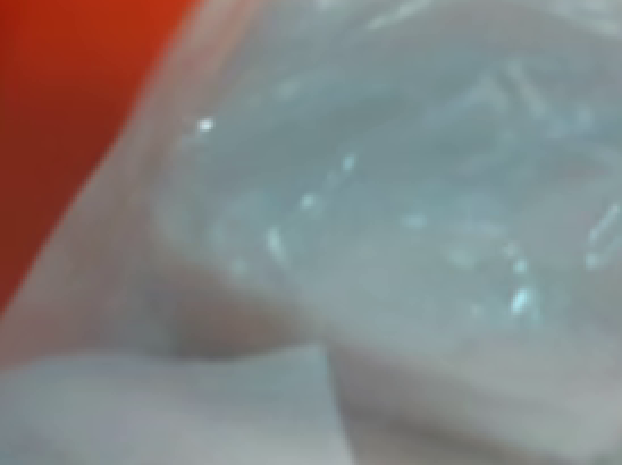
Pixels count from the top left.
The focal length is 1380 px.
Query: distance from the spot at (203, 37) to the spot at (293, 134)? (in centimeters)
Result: 2.2 cm
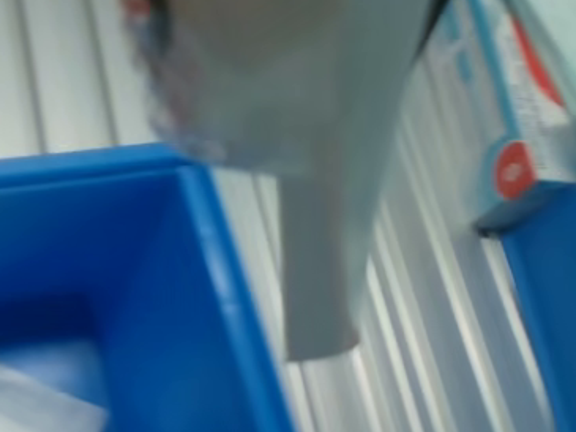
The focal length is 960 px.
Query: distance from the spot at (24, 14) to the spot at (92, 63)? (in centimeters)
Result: 4.4 cm
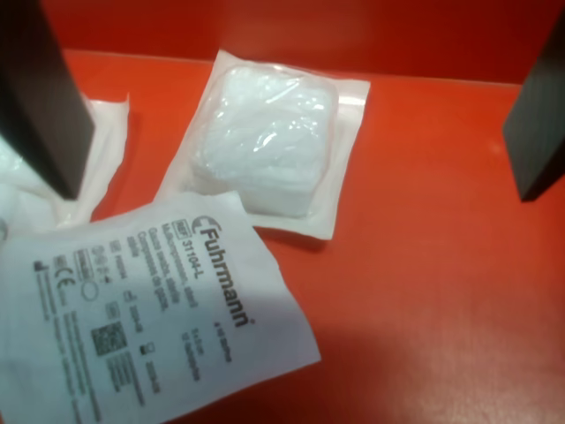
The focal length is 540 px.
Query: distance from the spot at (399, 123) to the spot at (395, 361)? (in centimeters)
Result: 10.4 cm
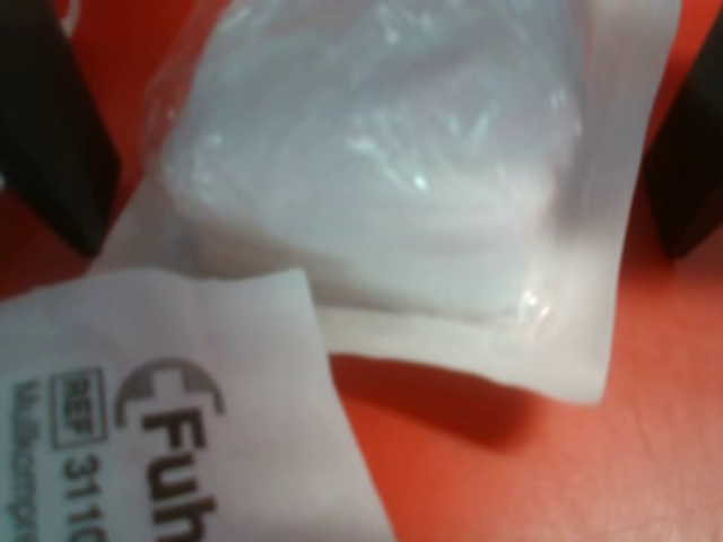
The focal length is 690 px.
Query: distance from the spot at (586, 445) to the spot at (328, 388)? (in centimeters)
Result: 3.6 cm
